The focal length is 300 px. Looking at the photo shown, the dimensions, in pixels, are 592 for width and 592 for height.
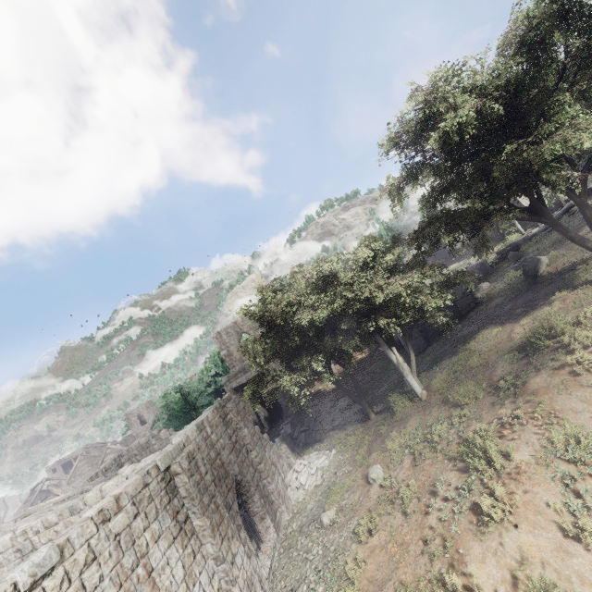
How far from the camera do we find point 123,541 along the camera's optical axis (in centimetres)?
682

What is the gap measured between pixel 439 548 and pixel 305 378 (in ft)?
28.2

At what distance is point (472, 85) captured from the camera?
10375 millimetres

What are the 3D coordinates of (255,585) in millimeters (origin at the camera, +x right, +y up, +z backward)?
(-1305, -9407, -9602)

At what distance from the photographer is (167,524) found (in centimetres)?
819

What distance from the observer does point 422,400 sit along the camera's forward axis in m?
14.3

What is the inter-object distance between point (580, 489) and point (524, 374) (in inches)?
171

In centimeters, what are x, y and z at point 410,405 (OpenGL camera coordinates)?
(559, -536, -1448)

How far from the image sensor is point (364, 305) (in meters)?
13.5

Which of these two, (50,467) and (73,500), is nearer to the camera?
(73,500)

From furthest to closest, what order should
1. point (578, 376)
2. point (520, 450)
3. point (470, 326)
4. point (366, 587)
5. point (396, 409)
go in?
point (470, 326)
point (396, 409)
point (578, 376)
point (520, 450)
point (366, 587)

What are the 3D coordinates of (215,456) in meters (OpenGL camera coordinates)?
(-3.22, -6.38, -11.77)

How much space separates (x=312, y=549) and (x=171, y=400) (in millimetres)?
22844

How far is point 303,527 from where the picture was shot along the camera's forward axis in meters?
12.6

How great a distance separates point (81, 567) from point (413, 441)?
1120cm

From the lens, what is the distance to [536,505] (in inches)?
284

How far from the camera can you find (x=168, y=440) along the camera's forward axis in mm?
19750

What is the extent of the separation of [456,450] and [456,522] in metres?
2.57

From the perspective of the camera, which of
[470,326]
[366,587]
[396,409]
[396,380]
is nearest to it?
[366,587]

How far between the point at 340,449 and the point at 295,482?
9.99 ft

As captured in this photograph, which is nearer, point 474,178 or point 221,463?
point 221,463

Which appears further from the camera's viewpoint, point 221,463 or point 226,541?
point 221,463

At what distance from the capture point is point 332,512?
11.9 metres
